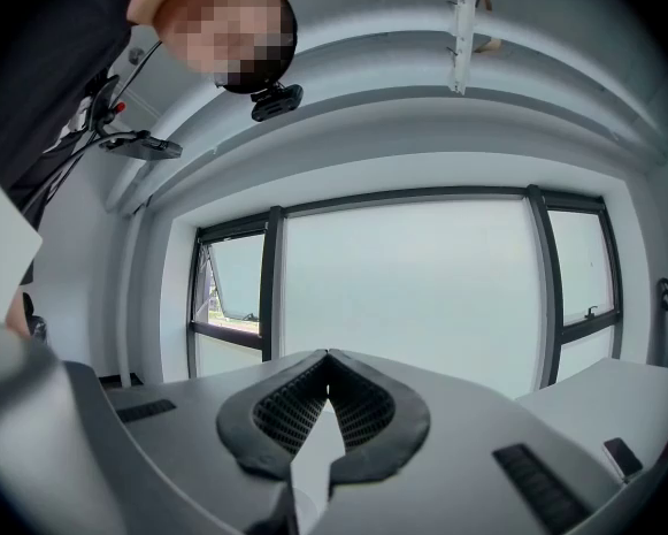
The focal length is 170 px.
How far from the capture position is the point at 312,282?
1.027 m

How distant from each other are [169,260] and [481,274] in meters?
2.117

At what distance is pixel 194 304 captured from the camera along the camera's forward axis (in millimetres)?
1229

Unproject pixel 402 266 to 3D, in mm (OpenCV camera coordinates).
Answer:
(370, -5, 901)

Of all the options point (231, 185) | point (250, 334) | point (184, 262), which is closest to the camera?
point (231, 185)

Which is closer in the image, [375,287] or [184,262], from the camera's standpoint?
[375,287]

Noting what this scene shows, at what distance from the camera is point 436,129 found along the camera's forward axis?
1.947 feet

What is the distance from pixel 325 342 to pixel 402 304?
0.477m

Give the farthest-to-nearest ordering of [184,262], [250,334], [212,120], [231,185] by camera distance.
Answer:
[184,262] > [250,334] > [231,185] > [212,120]

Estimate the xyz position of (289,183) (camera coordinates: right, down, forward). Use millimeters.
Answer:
(-231, -436, 828)

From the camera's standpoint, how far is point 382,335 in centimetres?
88.0

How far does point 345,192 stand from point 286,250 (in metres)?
0.511

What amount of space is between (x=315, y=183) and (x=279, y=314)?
780mm

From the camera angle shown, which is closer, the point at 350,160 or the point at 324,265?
the point at 350,160

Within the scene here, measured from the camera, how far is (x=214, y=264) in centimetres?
139.9

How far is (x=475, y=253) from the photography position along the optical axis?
79.9 cm

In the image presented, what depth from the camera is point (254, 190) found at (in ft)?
2.844

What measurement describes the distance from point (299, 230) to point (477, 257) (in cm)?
106.5

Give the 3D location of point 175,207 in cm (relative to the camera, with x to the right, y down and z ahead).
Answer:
(-133.8, -50.0, 110.1)

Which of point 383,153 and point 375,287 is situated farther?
point 375,287

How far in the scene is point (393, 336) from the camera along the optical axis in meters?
0.864

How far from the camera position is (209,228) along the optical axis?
1.295m

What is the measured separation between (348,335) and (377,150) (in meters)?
0.930
